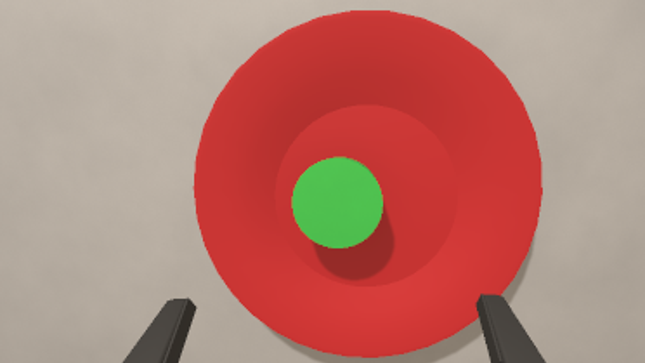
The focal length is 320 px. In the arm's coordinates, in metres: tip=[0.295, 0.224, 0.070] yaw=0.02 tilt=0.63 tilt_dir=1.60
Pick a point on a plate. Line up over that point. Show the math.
Plate: pixel (422, 160)
Where the gripper would land if lowered vertically: (344, 244)
Gap right in the image ≈ 0.048 m
Gap up in the image ≈ 0.046 m
Image right, in the arm's axes = (cos(yaw), sin(yaw)) = (cos(0.02), sin(0.02)) = (1.000, 0.020)
Image up, in the arm's axes = (-sin(yaw), cos(yaw)) = (-0.020, 1.000)
Move = gap right · image right + gap up · image up = 0.048 · (1.000, 0.020) + 0.046 · (-0.020, 1.000) = (0.047, 0.047) m
Goal = tip + move = (0.295, 0.224) + (0.047, 0.047) = (0.342, 0.271) m
Distance to move = √(0.047² + 0.047²) = 0.066 m
Lined up before moving (within 0.02 m)? 0.066 ≥ 0.02, so no
